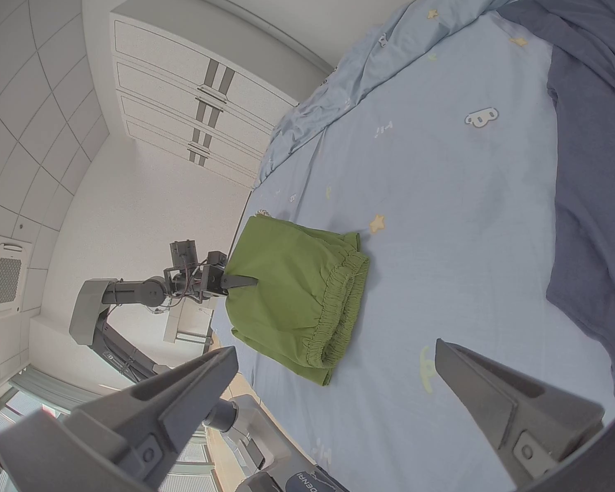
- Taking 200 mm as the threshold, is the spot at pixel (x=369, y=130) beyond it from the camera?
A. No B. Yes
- B. Yes
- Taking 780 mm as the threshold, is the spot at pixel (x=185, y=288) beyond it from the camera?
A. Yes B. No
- B. No
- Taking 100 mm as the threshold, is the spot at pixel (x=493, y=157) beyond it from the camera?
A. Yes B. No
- A. Yes
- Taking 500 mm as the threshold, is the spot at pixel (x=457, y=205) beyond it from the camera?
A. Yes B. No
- B. No
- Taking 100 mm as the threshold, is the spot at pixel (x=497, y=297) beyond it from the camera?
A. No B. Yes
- B. Yes
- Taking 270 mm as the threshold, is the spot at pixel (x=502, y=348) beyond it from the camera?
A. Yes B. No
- B. No
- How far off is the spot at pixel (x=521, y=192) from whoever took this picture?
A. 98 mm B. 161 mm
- B. 161 mm
